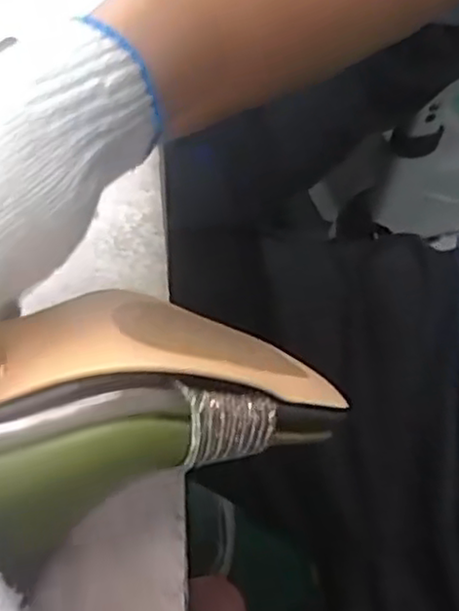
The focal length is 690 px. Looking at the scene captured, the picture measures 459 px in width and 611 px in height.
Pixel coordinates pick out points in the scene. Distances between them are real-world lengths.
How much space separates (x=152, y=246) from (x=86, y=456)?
16.2 centimetres

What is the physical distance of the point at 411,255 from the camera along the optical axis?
1.620 ft

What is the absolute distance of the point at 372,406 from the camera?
0.440m

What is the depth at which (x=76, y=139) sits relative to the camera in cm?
19.9

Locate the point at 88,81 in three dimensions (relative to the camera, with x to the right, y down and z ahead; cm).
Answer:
(-4.4, -7.0, 20.3)

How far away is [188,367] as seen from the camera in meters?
0.200

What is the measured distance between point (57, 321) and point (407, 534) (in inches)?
10.43

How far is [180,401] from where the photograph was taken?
0.201 meters

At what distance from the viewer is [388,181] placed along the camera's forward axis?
102.8cm

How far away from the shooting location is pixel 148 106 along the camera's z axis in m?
0.223

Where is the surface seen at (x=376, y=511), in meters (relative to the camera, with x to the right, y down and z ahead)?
(0.079, 0.114, 0.415)

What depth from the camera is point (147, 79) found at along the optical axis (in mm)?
218

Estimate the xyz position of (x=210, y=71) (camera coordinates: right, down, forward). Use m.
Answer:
(-0.008, -0.089, 0.257)

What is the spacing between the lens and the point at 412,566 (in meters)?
0.403
